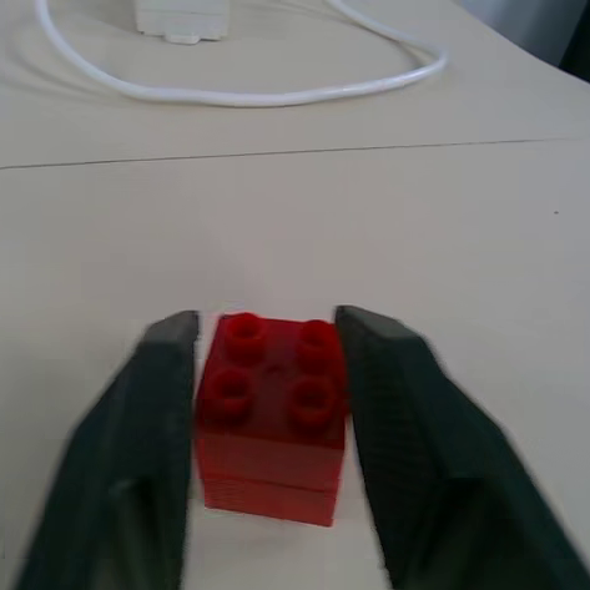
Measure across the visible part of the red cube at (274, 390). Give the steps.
Actual size ~ 4.4 cm
Edges: (260, 514), (282, 321)
Size in pixels = sqrt((282 - 260)**2 + (514 - 321)**2) = 194 px
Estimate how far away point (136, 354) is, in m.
0.076
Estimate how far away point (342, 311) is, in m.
0.102
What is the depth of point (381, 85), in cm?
30.3
